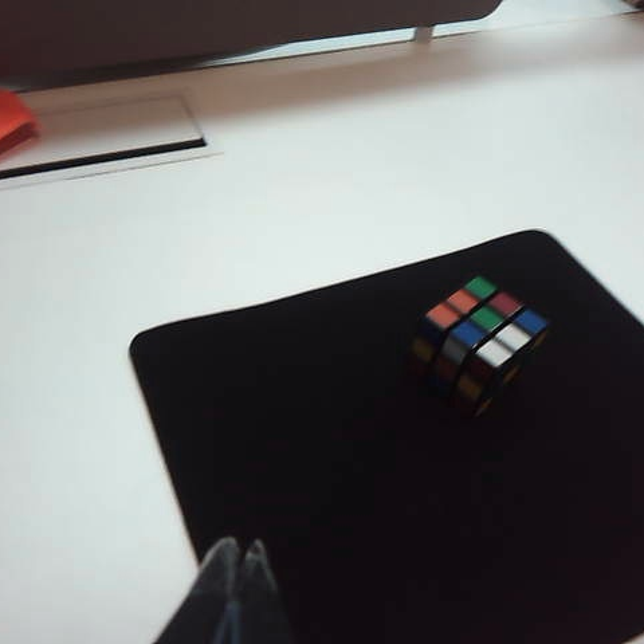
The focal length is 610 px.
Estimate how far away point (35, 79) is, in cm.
63.3
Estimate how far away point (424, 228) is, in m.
0.525
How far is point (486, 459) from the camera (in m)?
0.379
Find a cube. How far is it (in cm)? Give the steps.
Pixel: (474, 341)
Endpoints: (433, 393), (509, 294)
Apparent size = sqrt((509 - 433)**2 + (393 - 294)**2) = 125 px
Actual size ~ 8.0 cm
Distance = focal length * actual size / apparent size = 610 * 8.0 / 125 = 39.0 cm
